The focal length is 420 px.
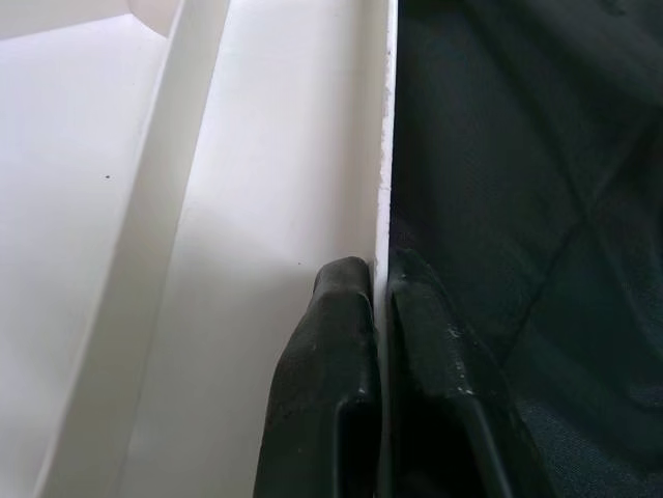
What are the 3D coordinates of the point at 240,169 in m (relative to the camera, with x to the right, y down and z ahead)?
(-0.034, -0.029, 0.153)

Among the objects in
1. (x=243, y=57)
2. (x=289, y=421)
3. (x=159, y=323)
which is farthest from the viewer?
(x=243, y=57)

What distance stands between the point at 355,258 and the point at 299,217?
5.6 cm

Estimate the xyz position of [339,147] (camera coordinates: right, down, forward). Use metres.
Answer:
(0.002, -0.037, 0.153)

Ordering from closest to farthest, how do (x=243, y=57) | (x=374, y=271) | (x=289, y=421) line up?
1. (x=289, y=421)
2. (x=374, y=271)
3. (x=243, y=57)

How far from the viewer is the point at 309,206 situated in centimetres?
14.3

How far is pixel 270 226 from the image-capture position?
141mm

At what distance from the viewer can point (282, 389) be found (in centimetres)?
6.2

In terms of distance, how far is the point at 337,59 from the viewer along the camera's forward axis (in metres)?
0.170

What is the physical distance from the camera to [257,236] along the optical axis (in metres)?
0.139

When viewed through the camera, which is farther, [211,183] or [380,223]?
[211,183]

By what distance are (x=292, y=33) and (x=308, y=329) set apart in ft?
0.496

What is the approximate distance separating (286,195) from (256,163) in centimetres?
1.9

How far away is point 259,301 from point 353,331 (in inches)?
2.74

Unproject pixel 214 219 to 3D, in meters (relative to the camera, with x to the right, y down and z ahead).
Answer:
(-0.041, -0.010, 0.144)

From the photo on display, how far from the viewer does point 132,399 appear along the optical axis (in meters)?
0.114

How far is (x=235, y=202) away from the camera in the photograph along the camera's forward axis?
5.76 inches

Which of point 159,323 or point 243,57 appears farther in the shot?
point 243,57

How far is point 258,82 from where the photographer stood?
17.0cm

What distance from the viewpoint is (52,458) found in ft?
0.289

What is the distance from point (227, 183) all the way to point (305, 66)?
0.060 metres

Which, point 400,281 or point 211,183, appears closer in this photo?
point 400,281
